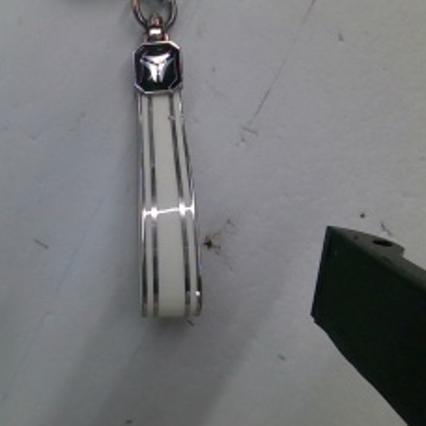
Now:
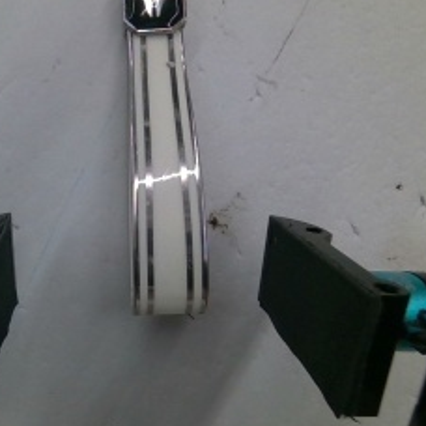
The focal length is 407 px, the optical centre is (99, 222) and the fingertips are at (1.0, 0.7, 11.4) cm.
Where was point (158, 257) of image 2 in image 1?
[161, 272]
